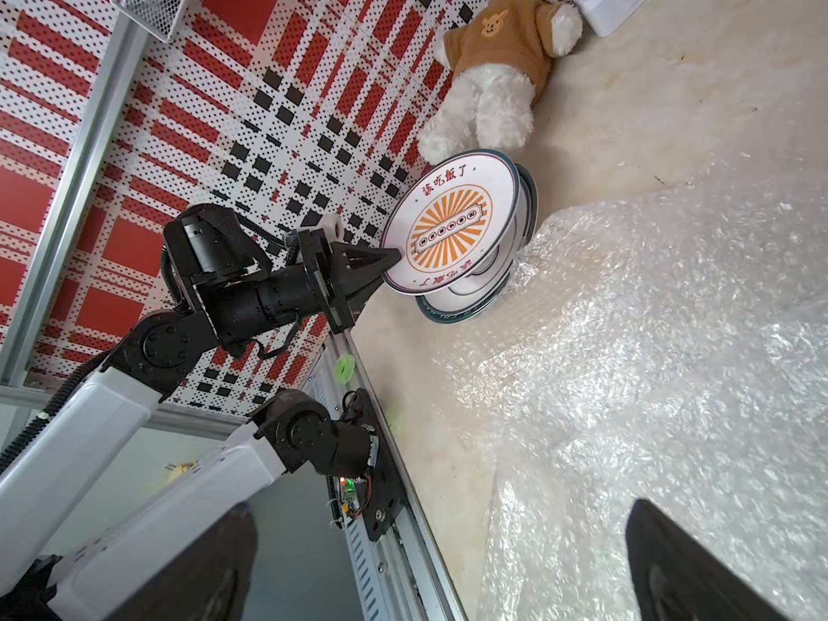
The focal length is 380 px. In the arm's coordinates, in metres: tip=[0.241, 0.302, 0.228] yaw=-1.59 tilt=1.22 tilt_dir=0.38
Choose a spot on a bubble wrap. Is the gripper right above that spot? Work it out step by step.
Bubble wrap: pixel (717, 347)
Spot straight below the gripper: (698, 566)
Offset right in the image ≈ 0.051 m
Offset up in the image ≈ 0.112 m
Image right, in the arm's axes = (cos(yaw), sin(yaw)) = (cos(-1.59), sin(-1.59)) = (-0.019, -1.000)
Image up, in the arm's axes = (-sin(yaw), cos(yaw)) = (1.000, -0.019)
Move = offset right * image right + offset up * image up = 0.051 * (-0.019, -1.000) + 0.112 * (1.000, -0.019) = (0.111, -0.053) m
New position = tip + move = (0.241, 0.302) + (0.111, -0.053) = (0.352, 0.249) m
Distance to move = sqrt(0.111^2 + (-0.053)^2) = 0.123 m
Lined up (within 0.02 m)? 0.123 >= 0.02, so no
